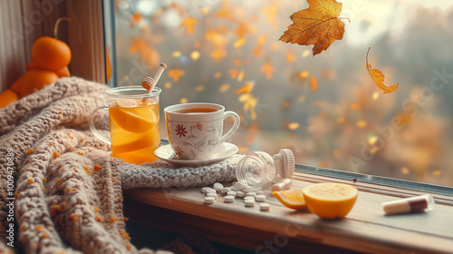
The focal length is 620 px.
which is nearer, the cut lemon at (330, 199) or the glass mug at (131, 123)
Answer:
the cut lemon
The pill bottle at (265, 168) — how wide is it in reality? Report lengths in centimeters. Spell it out.
Answer:
five centimetres
Tell me how long the white saucer at (216, 157) is, end to end. Report lengths in centimeters. Spell it out.
Answer:
fourteen centimetres
What's the grasp width for the white teacup at (197, 129)? Report lengths in centimeters. Spell it out.
Answer:
twelve centimetres
Ignore everything else; how wide is the glass mug at (131, 123)? Report lengths in centimeters. Spell it out.
Answer:
twelve centimetres
Compute the real length of the cut lemon at (330, 199). Report lengths in centimeters. Spell it out.
Answer:
seven centimetres
